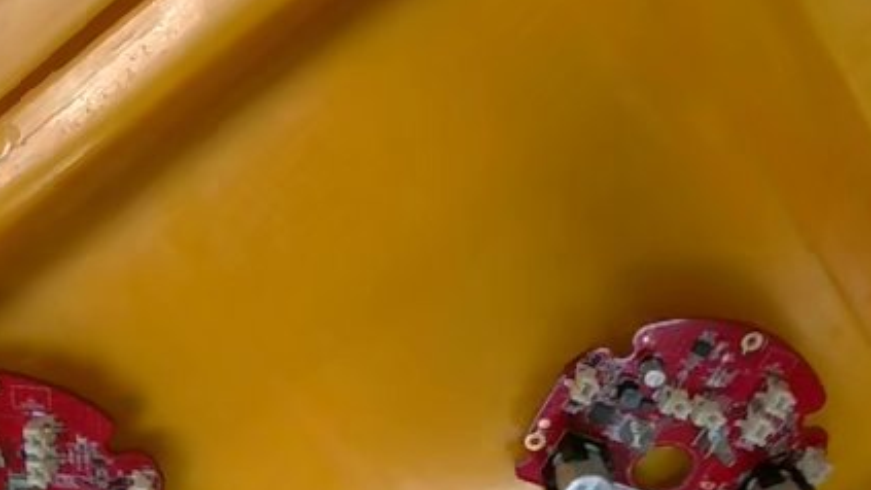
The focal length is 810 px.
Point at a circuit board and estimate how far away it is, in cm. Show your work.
Location: (721, 406)
Opposite edges: (519, 459), (809, 417)
Size in pixels = √((809 - 519)² + (459 - 417)²) = 293 px
Real size ≈ 8.8 cm
Depth = focal length · real size / size in pixels = 810 · 8.8 / 293 = 24.3 cm
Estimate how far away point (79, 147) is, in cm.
14.9
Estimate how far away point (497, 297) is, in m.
0.234
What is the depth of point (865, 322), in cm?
24.6
